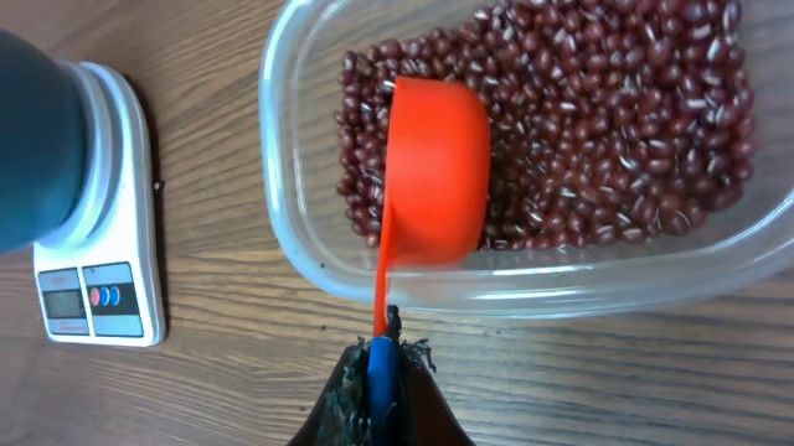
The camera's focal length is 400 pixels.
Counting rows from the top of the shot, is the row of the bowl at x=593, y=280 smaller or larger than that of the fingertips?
smaller
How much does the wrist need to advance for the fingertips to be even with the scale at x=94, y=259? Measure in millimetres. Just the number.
189
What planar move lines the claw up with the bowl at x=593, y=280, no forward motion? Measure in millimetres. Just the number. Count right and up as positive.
[+51, +15]
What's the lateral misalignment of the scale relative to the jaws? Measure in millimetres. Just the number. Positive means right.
-227
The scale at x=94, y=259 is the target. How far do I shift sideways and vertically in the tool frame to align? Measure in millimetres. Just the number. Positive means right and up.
[-227, -81]
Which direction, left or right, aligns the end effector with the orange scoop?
right
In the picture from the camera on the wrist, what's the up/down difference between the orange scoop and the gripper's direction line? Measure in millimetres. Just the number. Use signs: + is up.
+47
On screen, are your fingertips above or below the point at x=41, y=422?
above
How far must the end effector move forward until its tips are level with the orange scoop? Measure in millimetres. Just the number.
42
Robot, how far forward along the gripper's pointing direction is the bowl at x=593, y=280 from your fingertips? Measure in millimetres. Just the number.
15
